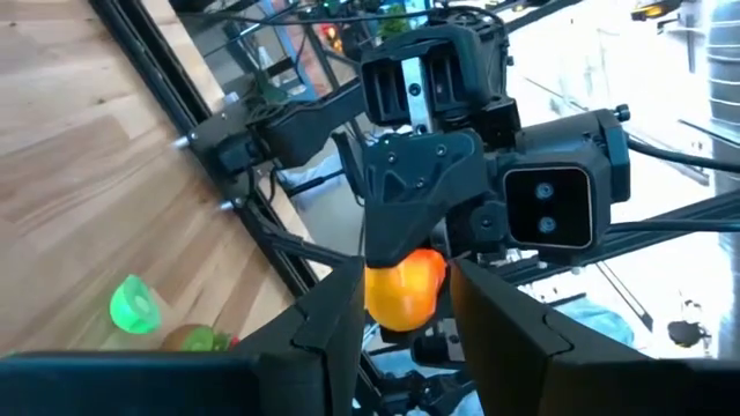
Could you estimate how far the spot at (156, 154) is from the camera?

45.8 centimeters.

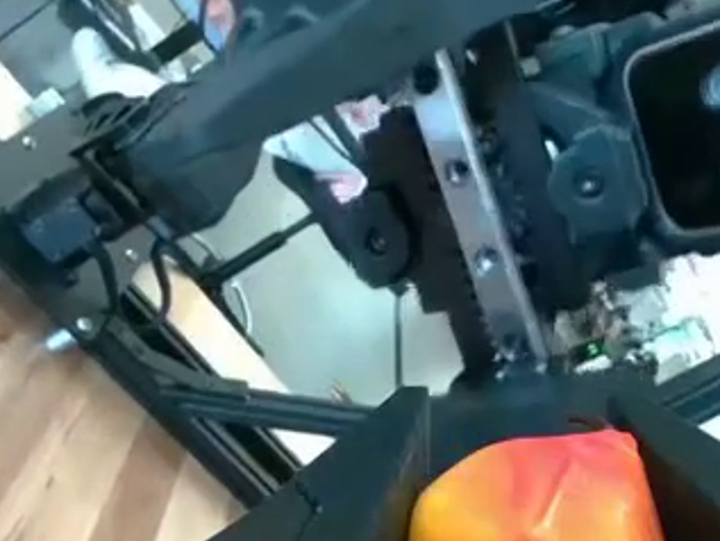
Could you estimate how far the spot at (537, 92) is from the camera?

16.1 centimeters.

